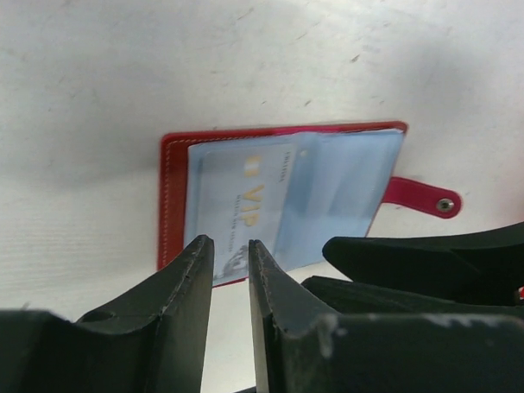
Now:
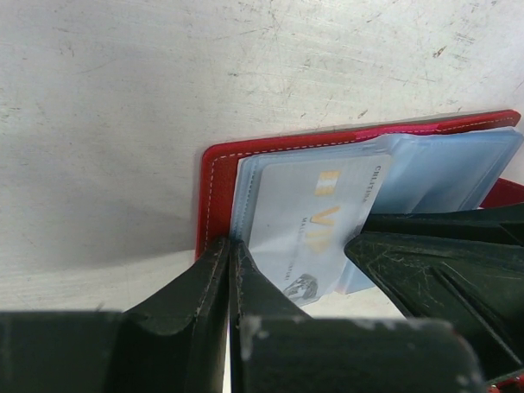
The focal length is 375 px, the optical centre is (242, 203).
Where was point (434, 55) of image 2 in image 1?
[351, 61]
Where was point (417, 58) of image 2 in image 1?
[339, 63]
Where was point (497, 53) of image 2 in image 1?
[400, 60]
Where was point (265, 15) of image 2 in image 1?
[230, 34]
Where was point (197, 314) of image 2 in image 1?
on the gripper
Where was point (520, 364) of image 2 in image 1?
moved
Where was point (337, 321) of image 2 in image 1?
on the gripper
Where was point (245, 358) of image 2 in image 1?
on the gripper
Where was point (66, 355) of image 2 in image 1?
on the gripper
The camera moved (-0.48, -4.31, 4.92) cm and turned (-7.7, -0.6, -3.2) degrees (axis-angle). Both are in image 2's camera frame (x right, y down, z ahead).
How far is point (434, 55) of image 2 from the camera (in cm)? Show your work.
In image 1: (351, 61)
Lens distortion: small
With the camera's turn undone = (351, 61) rotated by (7.7, 0.6, 3.2) degrees = (372, 6)
Disparity in x = 372 − 434 = -62 px
Pixels from centre = 372 − 242 = 130 px
Depth = (focal length × move right − pixels from centre × move ahead) ÷ disparity = (375 × (-0.48) − 130 × 4.92) ÷ (-62) = (-180 − 639.6) ÷ (-62) = -819.6 ÷ (-62) = 13.2 cm
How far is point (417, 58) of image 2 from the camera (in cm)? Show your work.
In image 1: (339, 63)
Lens distortion: small
With the camera's turn undone = (339, 63) rotated by (7.7, 0.6, 3.2) degrees = (359, 8)
Disparity in x = 359 − 417 = -58 px
Pixels from centre = 359 − 242 = 117 px
Depth = (focal length × move right − pixels from centre × move ahead) ÷ disparity = (375 × (-0.48) − 117 × 4.92) ÷ (-58) = (-180 − 575.64) ÷ (-58) = -755.64 ÷ (-58) = 13.0 cm
